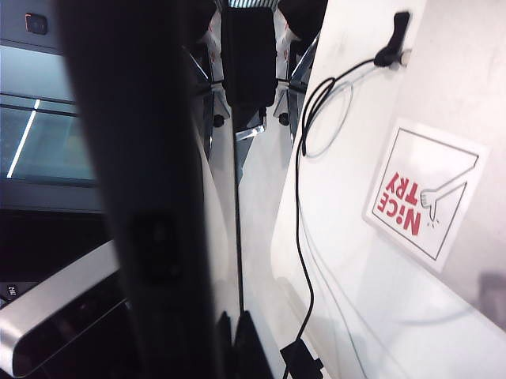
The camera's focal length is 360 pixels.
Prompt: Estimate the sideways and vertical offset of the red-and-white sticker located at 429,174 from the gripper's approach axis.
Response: You'd move 0.130 m to the right and 0.046 m down.

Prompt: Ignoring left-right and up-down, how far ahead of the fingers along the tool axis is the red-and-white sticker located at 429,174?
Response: Around 0.168 m forward.

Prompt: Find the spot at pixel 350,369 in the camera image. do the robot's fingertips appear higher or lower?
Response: The robot's fingertips are higher in the camera image.

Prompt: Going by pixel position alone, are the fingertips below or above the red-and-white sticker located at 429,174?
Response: The fingertips appear below the red-and-white sticker located at 429,174 in the photo.

